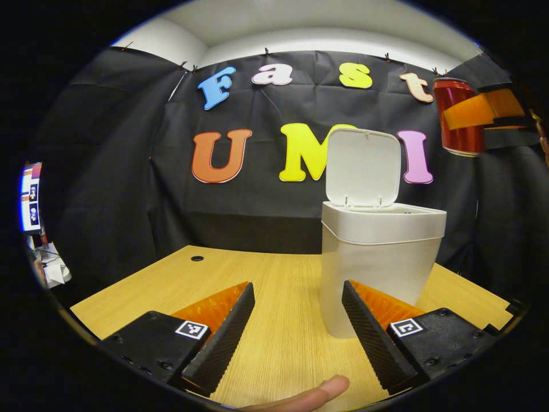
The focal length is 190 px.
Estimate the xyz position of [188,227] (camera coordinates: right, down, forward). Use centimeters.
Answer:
(-40.9, 11.1, 79.0)

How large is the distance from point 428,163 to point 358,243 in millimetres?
749

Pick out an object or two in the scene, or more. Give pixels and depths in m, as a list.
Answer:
- open-lidded garbage bin (382, 252): 0.193 m

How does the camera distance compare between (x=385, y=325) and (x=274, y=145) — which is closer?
(x=385, y=325)

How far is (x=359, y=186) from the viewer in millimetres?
362

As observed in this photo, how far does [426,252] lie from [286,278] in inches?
15.64

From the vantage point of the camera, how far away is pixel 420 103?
568 millimetres

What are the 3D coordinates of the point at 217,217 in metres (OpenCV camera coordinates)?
(-0.248, 0.053, 0.758)

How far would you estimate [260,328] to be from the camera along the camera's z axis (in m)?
0.279

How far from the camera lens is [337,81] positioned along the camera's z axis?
67.7 cm

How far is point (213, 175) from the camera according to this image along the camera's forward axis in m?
0.763

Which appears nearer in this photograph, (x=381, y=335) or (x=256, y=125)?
(x=381, y=335)

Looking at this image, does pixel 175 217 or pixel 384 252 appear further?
pixel 175 217

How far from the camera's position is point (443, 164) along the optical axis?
0.558m

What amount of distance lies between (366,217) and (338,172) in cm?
19.6

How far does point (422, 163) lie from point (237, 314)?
2.878 ft

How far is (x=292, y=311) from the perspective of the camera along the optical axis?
338 millimetres

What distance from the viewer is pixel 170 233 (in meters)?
0.801
